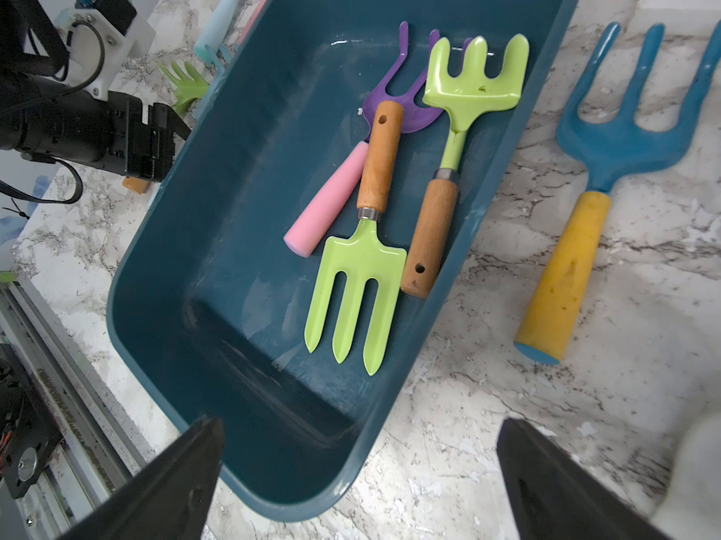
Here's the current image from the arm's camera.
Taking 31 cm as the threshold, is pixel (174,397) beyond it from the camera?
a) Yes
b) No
b
